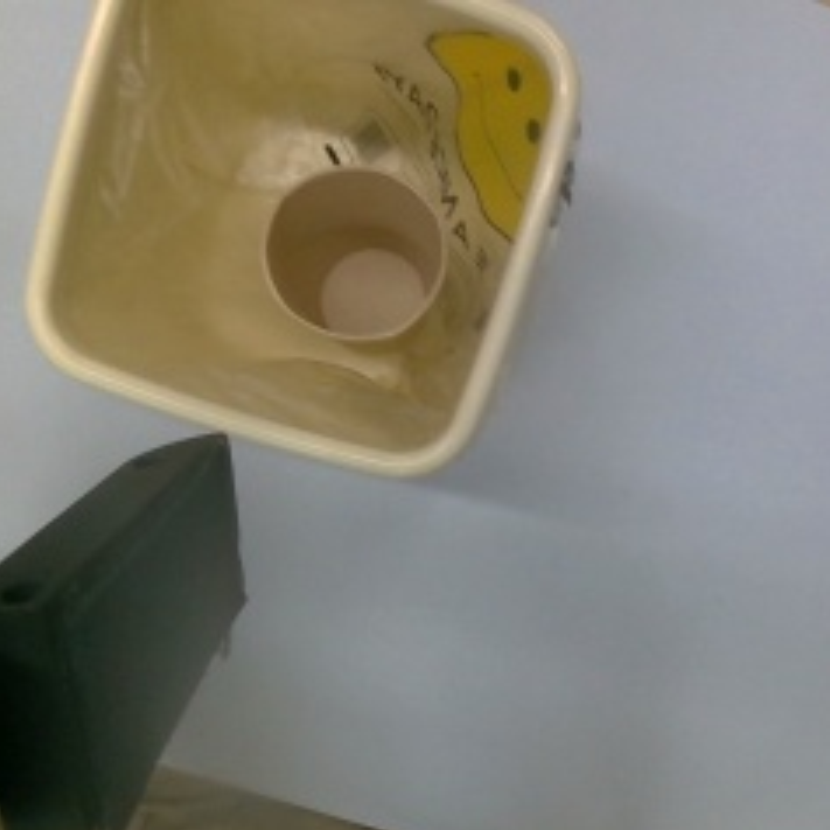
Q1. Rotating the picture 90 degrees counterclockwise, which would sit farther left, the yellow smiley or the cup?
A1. the yellow smiley

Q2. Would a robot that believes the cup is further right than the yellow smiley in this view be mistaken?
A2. yes

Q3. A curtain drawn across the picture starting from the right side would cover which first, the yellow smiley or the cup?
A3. the yellow smiley

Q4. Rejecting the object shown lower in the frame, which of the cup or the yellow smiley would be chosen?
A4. the yellow smiley

